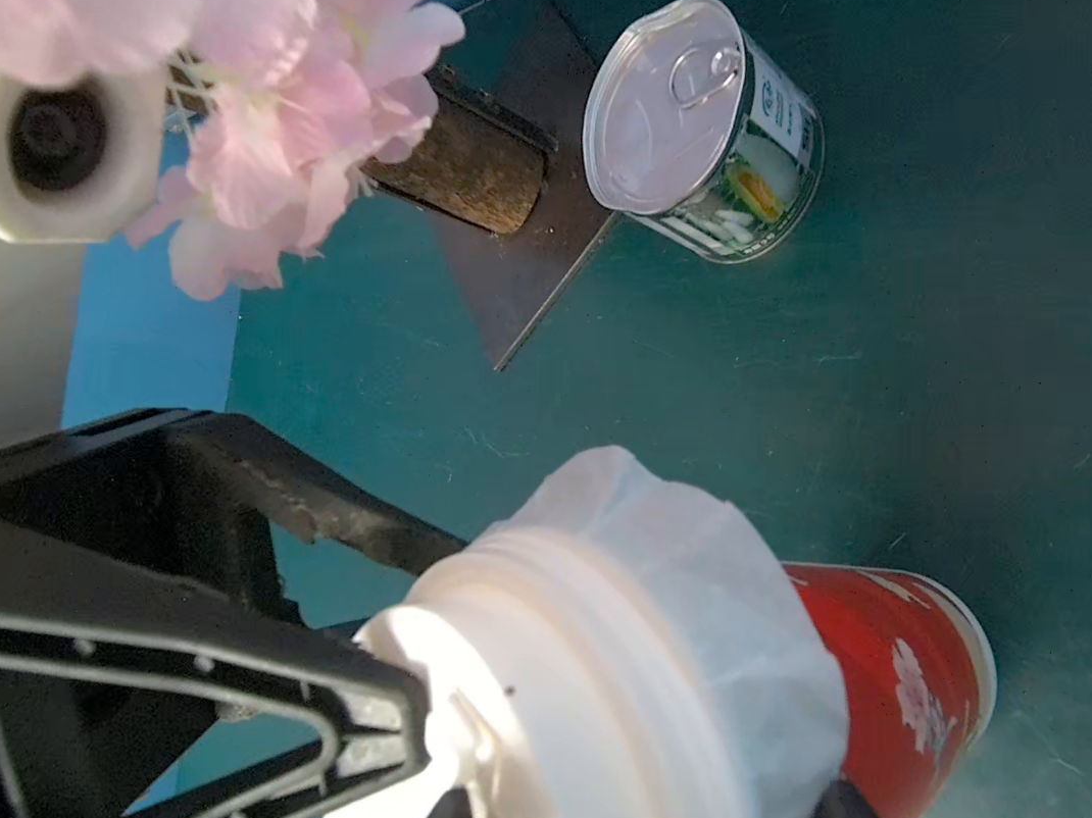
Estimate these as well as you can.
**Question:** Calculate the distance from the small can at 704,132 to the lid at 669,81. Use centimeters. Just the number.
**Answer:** 2.9

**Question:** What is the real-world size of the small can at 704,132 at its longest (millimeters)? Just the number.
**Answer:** 96

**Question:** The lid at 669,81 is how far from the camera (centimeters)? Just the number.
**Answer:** 25.6

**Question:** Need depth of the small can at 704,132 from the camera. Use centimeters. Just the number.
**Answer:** 24.4

